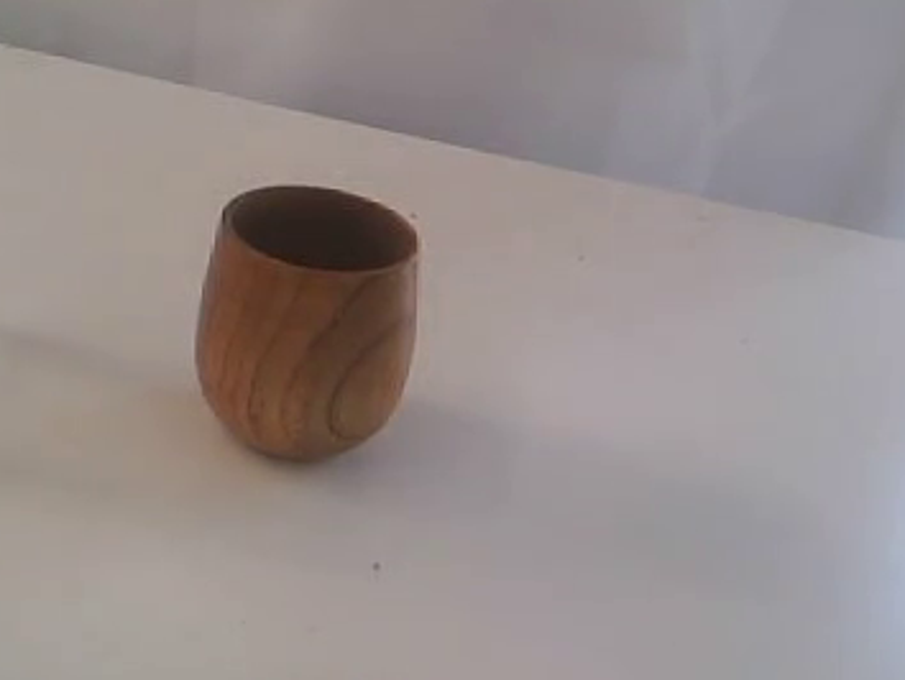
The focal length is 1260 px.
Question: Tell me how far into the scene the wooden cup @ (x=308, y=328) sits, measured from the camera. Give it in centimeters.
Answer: Around 39.7 centimeters.

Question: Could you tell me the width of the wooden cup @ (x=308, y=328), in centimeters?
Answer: Around 7.1 centimeters.

